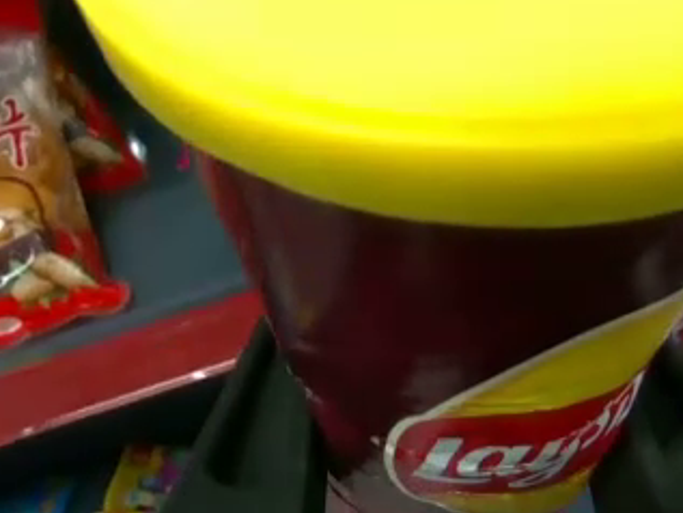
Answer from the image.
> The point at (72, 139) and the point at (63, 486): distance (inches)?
~21.0 inches
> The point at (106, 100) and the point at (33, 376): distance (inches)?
~11.7 inches
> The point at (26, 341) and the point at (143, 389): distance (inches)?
~3.0 inches
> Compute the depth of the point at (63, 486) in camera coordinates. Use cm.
Close to 88.8 centimetres.
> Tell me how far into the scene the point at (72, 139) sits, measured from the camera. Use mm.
About 537 millimetres from the camera.
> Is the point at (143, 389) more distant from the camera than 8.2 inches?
yes
